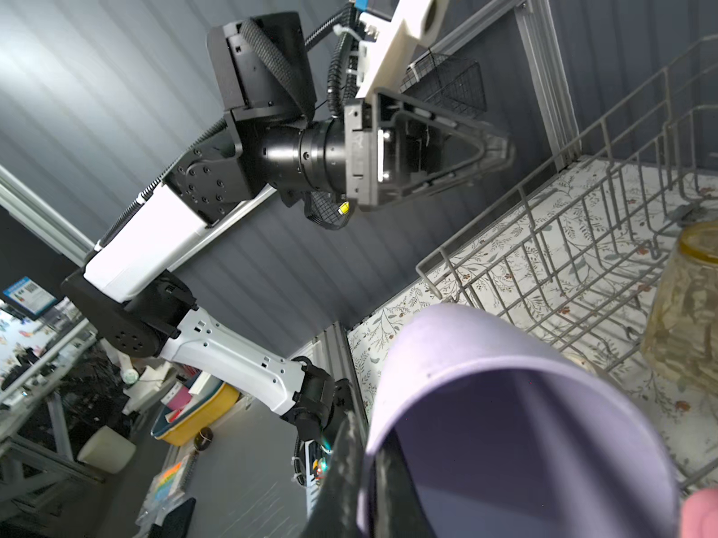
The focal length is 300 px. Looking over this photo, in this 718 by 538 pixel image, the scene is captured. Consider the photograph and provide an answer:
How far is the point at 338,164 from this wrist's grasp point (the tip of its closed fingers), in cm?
17.5

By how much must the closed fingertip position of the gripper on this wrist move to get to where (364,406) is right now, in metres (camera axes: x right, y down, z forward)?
(0.007, 0.197, 0.485)

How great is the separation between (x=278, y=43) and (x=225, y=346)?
373 millimetres

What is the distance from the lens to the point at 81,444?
239.0 cm

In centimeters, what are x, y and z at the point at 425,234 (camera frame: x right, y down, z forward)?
(17.4, -8.5, 77.7)

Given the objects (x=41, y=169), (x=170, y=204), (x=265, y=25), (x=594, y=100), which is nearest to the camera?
(x=265, y=25)

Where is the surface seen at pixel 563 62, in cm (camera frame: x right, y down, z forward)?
(45.1, -42.2, 63.5)

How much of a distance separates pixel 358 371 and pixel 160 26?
0.693m

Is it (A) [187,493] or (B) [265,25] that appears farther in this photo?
(A) [187,493]

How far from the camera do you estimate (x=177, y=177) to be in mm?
268

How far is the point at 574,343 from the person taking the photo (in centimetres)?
42.8

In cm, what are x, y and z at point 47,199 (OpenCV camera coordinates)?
(-58.8, -12.3, 59.3)

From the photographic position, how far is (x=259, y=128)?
24.8 centimetres

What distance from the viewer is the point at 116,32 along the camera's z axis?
20.19 inches

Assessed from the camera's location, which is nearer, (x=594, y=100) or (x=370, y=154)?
(x=370, y=154)

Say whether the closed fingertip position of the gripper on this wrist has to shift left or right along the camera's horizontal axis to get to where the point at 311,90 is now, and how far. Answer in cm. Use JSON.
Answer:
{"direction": "left", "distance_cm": 4.1}

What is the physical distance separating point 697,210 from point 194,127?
0.857 m

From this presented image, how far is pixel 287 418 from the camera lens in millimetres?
485

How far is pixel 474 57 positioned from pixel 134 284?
2.380ft

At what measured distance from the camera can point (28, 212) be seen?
57.8cm

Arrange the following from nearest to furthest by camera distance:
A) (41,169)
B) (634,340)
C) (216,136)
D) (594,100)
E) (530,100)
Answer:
(216,136) < (634,340) < (41,169) < (594,100) < (530,100)

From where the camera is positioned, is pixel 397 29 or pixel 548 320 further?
pixel 548 320

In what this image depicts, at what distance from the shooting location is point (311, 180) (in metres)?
0.239

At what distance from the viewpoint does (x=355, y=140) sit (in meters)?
0.180

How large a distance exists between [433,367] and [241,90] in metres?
0.231

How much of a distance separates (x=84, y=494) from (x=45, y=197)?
2740 millimetres

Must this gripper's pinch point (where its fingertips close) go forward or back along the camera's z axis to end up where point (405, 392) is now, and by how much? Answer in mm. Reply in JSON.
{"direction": "back", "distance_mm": 25}
